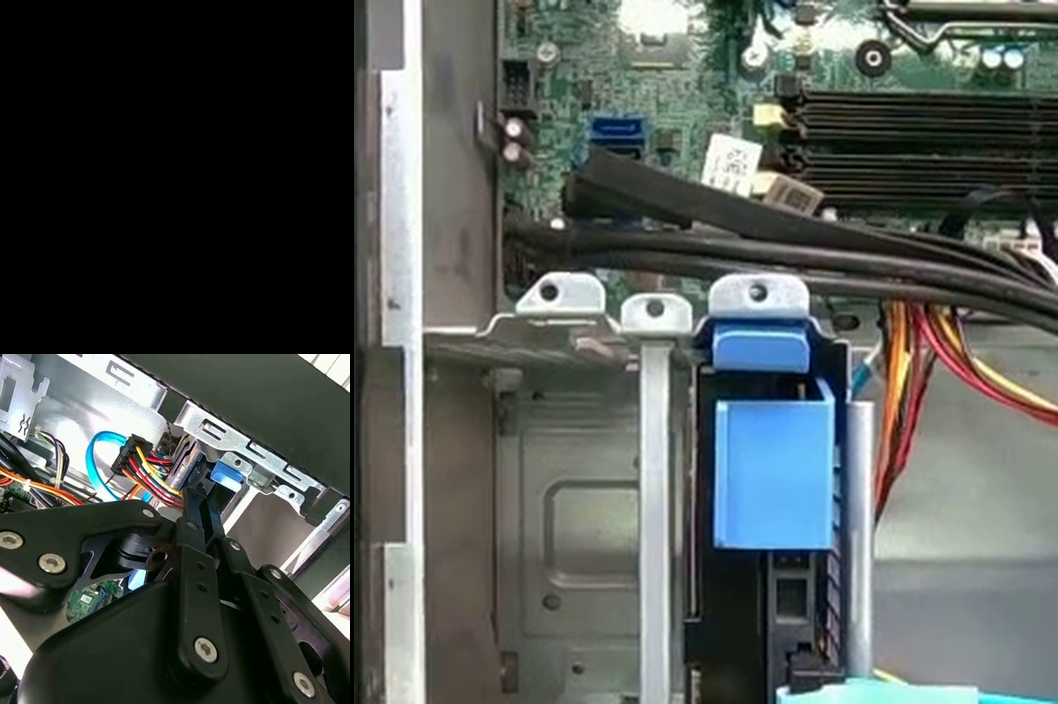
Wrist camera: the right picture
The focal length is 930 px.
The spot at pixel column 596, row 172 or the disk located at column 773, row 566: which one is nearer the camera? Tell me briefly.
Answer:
I'd say the disk located at column 773, row 566.
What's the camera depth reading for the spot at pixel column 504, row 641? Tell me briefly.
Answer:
The spot at pixel column 504, row 641 sits about 30.9cm away.
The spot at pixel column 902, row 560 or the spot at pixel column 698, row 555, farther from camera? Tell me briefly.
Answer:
The spot at pixel column 902, row 560 is the farther one.
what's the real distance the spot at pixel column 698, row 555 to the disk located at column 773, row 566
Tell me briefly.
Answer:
They're about 1.4cm apart.
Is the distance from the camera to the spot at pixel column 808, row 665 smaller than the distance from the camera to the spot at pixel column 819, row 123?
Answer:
yes
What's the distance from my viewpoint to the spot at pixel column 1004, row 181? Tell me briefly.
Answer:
Around 29.8cm.
